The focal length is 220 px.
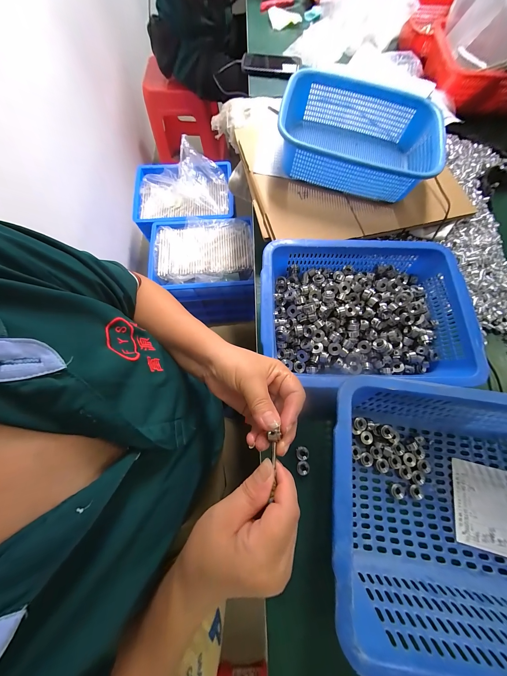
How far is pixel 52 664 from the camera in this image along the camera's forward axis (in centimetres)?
12.9

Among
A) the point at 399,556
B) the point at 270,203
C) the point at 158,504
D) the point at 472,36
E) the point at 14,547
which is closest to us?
the point at 14,547

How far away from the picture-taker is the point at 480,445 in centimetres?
35.0

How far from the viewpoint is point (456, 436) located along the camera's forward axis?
354 mm

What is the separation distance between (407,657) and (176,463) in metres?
0.28

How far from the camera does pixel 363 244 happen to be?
0.35m

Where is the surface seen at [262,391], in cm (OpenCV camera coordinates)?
(0.9, 5.3, 21.6)

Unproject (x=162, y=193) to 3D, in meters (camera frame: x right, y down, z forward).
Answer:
(-0.384, -0.606, 0.920)

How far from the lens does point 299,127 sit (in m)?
0.46

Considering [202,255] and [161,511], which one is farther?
[202,255]

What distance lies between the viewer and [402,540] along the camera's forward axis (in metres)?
0.31

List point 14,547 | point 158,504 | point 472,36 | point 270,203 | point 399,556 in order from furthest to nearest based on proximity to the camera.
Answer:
point 472,36 > point 270,203 > point 399,556 > point 158,504 > point 14,547

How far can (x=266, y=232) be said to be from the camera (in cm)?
41.5

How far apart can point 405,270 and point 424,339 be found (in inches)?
5.48

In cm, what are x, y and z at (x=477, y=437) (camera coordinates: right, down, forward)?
(36.0, 16.0, 35.2)

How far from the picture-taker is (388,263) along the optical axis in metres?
0.38

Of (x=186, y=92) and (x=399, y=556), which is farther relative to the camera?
(x=186, y=92)

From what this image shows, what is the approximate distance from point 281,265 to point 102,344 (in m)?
0.29

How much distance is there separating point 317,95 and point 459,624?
80.0 cm

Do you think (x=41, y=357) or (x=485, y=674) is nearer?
(x=41, y=357)

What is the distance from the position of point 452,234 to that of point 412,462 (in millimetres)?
434

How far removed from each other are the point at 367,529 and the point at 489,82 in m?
0.95

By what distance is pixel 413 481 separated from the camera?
33.6 cm
